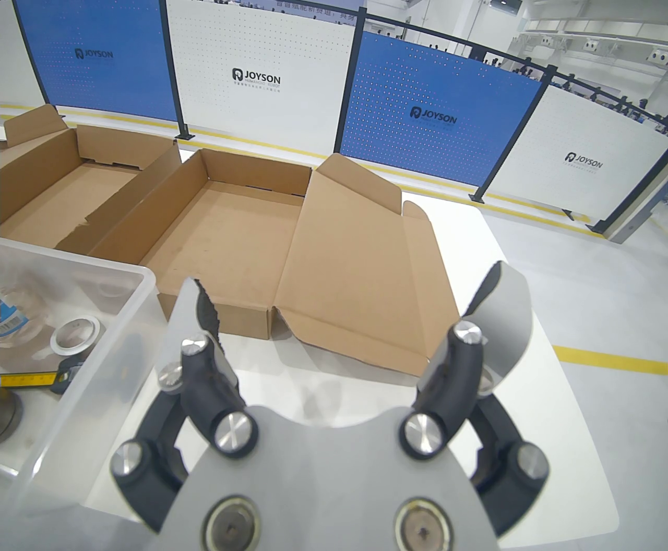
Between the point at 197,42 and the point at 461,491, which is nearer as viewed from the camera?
the point at 461,491

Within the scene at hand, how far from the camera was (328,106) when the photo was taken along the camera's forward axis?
211.1cm

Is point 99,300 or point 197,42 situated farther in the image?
point 197,42

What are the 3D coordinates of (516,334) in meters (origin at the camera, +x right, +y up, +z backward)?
(0.059, -0.022, -0.078)

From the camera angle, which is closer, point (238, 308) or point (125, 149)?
point (238, 308)

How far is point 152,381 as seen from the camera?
24.7cm

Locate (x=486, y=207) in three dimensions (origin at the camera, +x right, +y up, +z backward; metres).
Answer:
(1.455, 0.549, -2.328)

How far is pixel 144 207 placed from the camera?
1.108 feet

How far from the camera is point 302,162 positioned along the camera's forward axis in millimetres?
2302

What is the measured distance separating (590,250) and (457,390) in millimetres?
3112

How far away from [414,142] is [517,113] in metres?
0.82

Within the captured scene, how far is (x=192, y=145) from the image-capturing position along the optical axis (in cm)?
224.5

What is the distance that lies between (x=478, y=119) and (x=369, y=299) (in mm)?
2395

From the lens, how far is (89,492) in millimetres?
180

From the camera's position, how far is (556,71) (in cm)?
167.4

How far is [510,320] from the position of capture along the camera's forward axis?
8.0cm

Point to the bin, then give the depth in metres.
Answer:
(79, 261), 0.221 metres

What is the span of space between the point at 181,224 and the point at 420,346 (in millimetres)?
409
